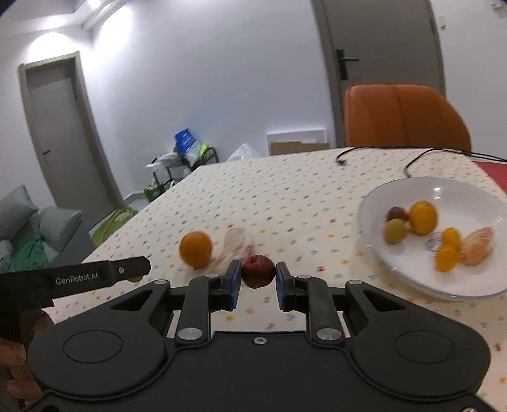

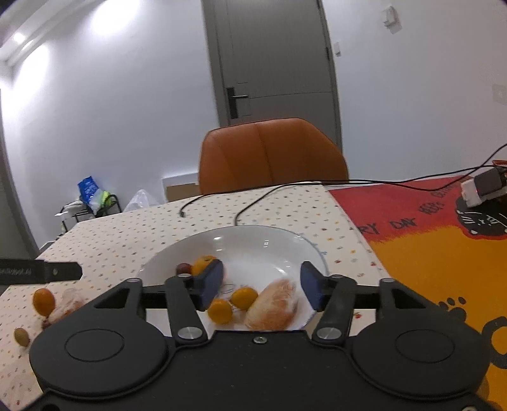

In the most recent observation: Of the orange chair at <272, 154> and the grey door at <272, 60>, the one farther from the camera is the grey door.
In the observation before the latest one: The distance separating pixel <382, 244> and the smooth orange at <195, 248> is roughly 0.203 meters.
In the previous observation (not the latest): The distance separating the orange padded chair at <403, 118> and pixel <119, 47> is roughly 2.628 meters.
